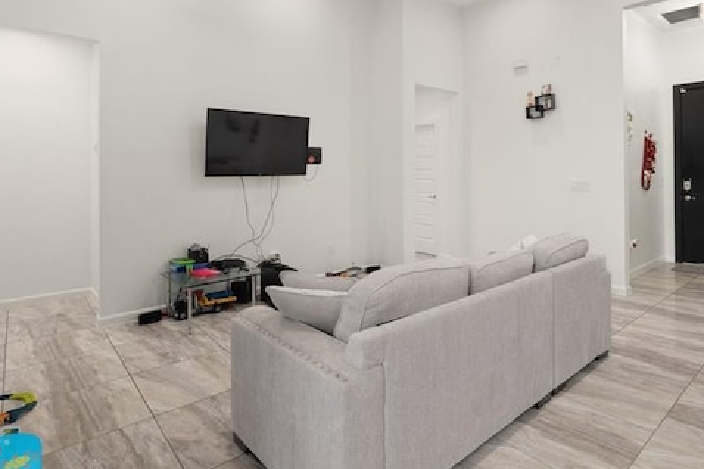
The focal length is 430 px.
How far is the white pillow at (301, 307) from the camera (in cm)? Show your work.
Endpoints: (265, 289), (340, 313)
Real size ≈ 32.4 cm
Size in the image = √((340 - 265)² + (313 - 289)²) = 79 px
Depth = focal length · real size / size in the image = 430 · 32.4 / 79 = 176.4 cm
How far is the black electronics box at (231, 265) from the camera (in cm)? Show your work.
Endpoints: (211, 266), (246, 261)
Real size ≈ 33.2 cm
Size in the image = √((246 - 211)² + (266 - 261)²) = 35 px
Depth = focal length · real size / size in the image = 430 · 33.2 / 35 = 407.9 cm
